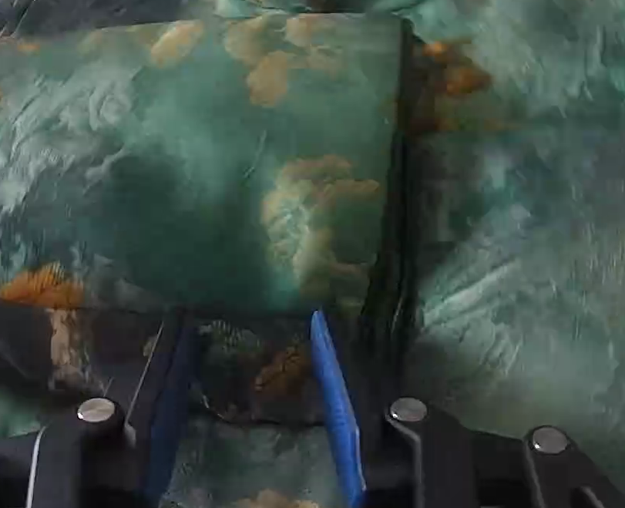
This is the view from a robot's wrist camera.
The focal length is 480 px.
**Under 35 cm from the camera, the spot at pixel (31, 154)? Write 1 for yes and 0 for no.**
1

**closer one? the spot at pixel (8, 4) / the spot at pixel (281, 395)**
the spot at pixel (281, 395)

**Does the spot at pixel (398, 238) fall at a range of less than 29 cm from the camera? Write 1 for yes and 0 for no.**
1

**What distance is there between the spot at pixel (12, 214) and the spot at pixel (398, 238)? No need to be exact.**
12 cm

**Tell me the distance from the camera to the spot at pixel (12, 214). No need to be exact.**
13 cm

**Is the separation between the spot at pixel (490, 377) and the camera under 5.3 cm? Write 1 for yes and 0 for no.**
0

